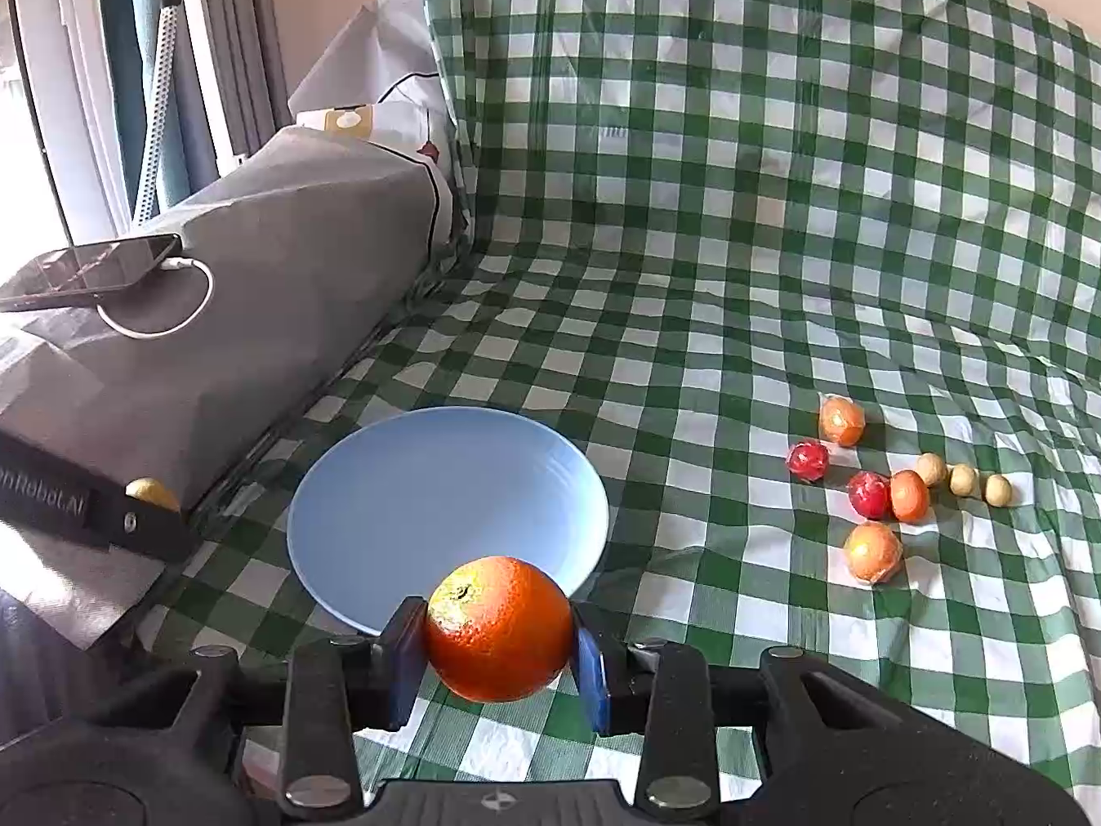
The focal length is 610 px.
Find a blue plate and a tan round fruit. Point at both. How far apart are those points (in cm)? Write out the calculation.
Blue plate: at (423, 493), depth ≈ 40.5 cm
Tan round fruit: at (963, 482), depth ≈ 37.5 cm
Difference across the image ≈ 41.0 cm
Depth difference = 40.5 - 37.5 = 3.0 cm
Total distance = √(difference across the image² + depth difference²) = √(41.0² + 3.0²) = 41.1 cm
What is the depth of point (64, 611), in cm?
27.4
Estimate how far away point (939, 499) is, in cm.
37.9
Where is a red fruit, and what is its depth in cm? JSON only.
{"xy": [867, 489], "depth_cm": 37.1}
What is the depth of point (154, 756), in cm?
5.7
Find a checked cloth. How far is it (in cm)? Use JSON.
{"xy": [759, 172], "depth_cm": 56.7}
